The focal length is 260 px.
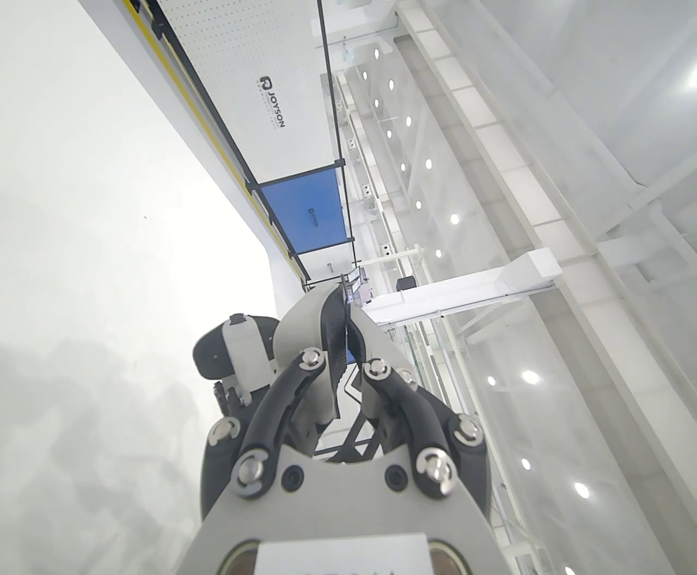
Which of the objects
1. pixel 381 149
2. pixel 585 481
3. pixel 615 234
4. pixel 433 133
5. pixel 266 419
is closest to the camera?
pixel 266 419

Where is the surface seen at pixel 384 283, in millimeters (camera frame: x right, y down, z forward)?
(918, -431, 5417)

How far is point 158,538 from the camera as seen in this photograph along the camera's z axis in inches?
8.42

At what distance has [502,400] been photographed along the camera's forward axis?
4.123 meters

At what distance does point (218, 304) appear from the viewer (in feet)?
1.378

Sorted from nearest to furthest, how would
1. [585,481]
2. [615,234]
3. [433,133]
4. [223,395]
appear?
[223,395], [615,234], [585,481], [433,133]

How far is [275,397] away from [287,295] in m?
3.169

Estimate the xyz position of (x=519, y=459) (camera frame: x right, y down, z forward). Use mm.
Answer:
(2847, 2517, 3912)

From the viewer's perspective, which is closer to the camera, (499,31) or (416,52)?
(499,31)

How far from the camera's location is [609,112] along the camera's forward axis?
2251mm

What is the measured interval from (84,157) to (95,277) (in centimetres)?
12.1

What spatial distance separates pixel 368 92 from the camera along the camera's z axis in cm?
576.5

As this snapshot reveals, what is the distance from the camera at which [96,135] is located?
0.816ft

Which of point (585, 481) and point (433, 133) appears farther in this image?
point (433, 133)

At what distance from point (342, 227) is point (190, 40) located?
2.218m

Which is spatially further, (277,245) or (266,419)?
(277,245)

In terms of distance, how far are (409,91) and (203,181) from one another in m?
5.945

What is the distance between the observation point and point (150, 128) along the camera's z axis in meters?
0.337

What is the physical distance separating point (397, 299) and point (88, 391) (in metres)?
3.497

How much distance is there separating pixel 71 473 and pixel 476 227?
4683 millimetres

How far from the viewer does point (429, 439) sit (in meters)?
0.063

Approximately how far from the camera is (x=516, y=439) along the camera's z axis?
12.913 ft

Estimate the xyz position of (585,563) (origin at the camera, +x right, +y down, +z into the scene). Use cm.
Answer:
(315.5, 337.7, 286.0)
